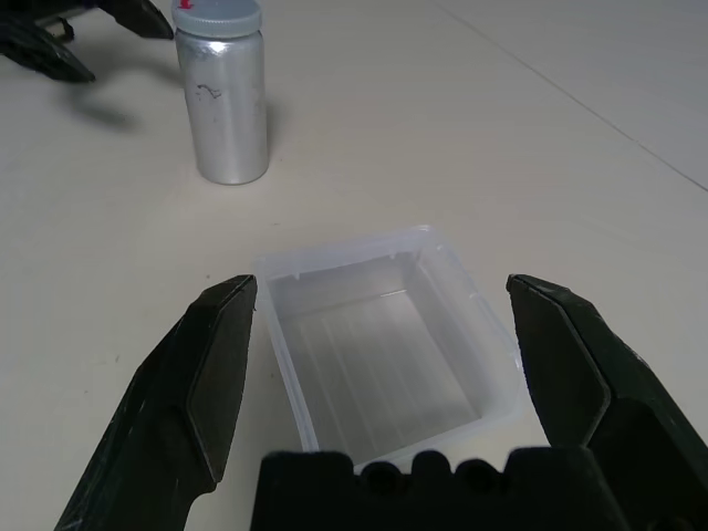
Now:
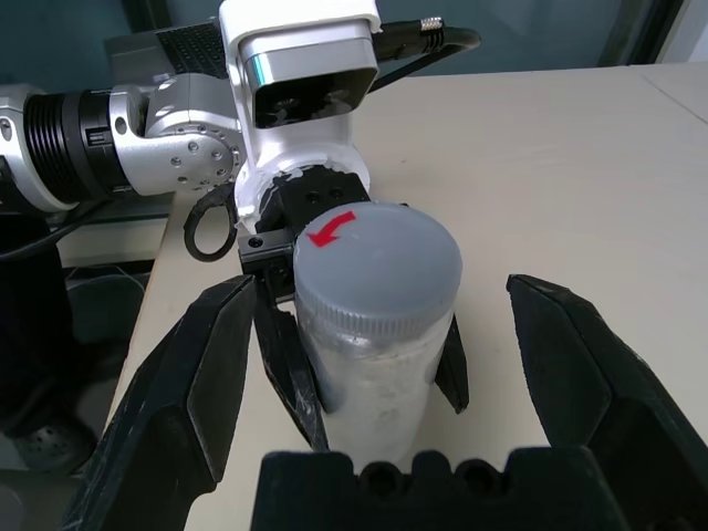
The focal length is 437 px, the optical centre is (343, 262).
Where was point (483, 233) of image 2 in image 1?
[279, 91]
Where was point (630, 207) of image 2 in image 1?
[400, 73]
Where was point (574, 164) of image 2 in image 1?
[359, 46]
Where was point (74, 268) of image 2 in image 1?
out of view
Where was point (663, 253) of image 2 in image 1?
[421, 99]
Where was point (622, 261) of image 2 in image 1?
[390, 105]
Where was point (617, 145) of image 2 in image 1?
[395, 35]
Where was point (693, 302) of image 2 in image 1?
[438, 126]
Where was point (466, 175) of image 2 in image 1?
[265, 53]
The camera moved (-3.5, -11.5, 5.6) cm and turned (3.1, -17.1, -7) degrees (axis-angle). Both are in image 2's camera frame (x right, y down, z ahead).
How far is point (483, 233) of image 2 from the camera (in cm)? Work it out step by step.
In image 1: (279, 91)
Lens distortion: small
Without the rotation = (279, 91) rotated by (-3.1, 17.1, 7) degrees = (430, 118)
Disparity in y = 118 − 233 = -115 px
Pixels from centre = 118 − 262 = -144 px
Depth = (focal length × move down − pixels from centre × move ahead) ÷ disparity = (437 × (-11.5) − (-144) × 5.6) ÷ (-115) = (-5025.5 − (-806.4)) ÷ (-115) = -4219.1 ÷ (-115) = 36.7 cm
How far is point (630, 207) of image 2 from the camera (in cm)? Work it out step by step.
In image 1: (400, 73)
Lens distortion: small
Without the rotation = (400, 73) rotated by (-3.1, 17.1, 7) degrees = (563, 101)
Disparity in y = 101 − 207 = -106 px
Pixels from centre = 101 − 262 = -161 px
Depth = (focal length × move down − pixels from centre × move ahead) ÷ disparity = (437 × (-11.5) − (-161) × 5.6) ÷ (-106) = (-5025.5 − (-901.6)) ÷ (-106) = -4123.9 ÷ (-106) = 38.9 cm
